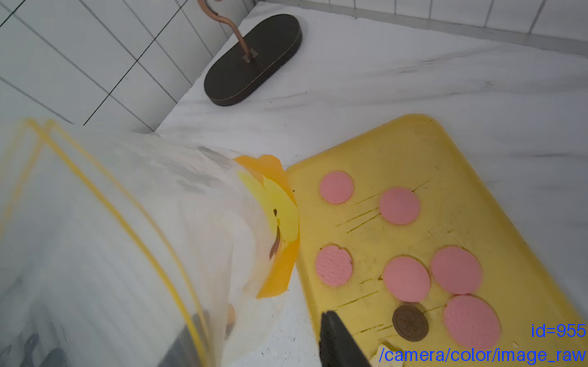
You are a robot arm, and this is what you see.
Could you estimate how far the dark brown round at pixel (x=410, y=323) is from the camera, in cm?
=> 29.3 centimeters.
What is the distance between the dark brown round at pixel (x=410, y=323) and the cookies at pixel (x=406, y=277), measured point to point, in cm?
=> They're about 4.0 centimeters apart.
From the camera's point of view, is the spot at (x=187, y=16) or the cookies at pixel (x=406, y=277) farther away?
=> The spot at (x=187, y=16) is the farther one.
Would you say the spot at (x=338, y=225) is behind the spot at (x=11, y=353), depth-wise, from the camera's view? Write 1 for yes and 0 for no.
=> 1
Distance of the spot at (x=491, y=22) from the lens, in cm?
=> Looks like 41.1 centimeters.
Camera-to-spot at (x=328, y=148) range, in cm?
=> 40.4 centimeters.
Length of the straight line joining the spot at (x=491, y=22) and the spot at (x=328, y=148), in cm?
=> That's roughly 28.1 centimeters.
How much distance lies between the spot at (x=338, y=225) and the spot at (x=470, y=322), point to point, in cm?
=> That's roughly 15.0 centimeters.
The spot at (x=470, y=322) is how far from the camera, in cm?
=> Roughly 28.2 centimeters from the viewpoint.
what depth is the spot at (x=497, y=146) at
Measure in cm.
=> The depth is 34.0 centimeters.
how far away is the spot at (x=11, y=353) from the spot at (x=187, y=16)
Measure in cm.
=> It's about 60.0 centimeters.
